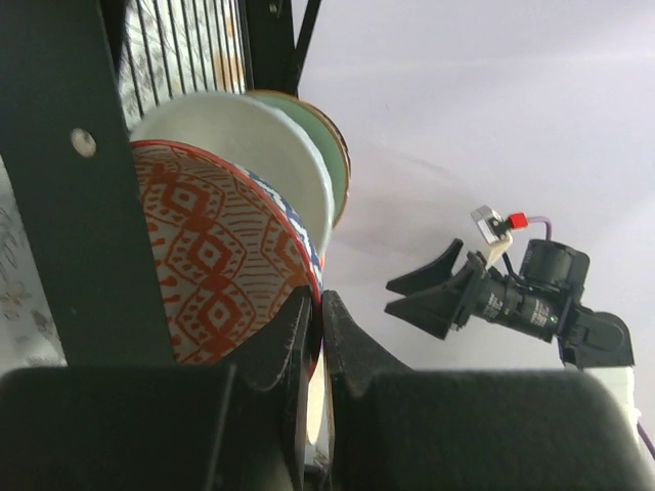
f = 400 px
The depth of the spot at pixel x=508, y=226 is 47 centimetres.
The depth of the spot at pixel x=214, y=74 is 36 centimetres.
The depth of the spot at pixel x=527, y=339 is 72 centimetres.
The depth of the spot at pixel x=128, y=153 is 13 centimetres.
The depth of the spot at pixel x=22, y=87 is 13 centimetres.
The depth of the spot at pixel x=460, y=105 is 61 centimetres.
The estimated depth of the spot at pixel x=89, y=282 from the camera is 15 centimetres.
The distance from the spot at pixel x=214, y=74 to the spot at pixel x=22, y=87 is 25 centimetres.
